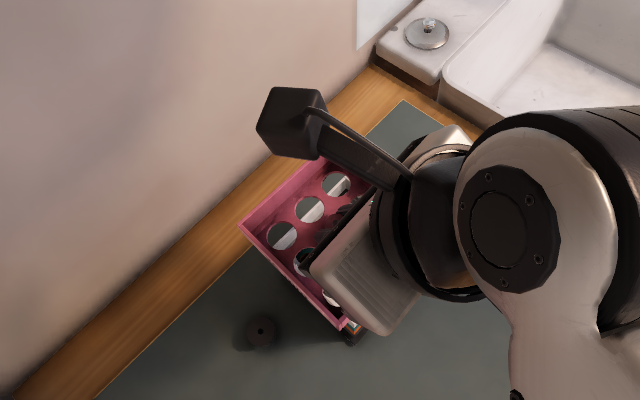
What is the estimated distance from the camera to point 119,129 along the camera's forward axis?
370 mm

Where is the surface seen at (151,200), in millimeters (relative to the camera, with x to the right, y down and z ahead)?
(-197, 1, 463)

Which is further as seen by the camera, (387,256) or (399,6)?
(399,6)

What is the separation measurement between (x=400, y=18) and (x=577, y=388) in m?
0.656

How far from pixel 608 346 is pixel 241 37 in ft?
1.346

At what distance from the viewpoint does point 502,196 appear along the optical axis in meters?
0.105

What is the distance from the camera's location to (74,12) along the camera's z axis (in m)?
0.281

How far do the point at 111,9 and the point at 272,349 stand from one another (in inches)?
14.83

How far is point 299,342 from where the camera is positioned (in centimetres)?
47.1

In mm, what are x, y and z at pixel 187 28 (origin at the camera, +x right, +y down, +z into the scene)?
(-120, -155, 359)

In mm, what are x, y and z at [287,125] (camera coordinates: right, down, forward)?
(-13, -30, 160)

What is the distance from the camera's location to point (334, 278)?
184mm

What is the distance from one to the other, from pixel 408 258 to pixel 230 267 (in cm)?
38.6

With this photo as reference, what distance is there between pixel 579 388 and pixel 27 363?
1.897 feet

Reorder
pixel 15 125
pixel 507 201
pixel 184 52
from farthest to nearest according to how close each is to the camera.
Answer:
pixel 184 52
pixel 15 125
pixel 507 201

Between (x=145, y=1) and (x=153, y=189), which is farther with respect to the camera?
(x=153, y=189)

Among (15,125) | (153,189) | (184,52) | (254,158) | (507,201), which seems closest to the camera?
(507,201)

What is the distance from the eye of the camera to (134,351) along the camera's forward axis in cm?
48.9

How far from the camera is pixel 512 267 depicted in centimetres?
10.5

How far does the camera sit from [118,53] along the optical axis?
324mm

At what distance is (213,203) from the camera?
567 mm

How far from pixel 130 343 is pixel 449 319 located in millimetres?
391

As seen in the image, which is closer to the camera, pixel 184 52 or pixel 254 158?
pixel 184 52
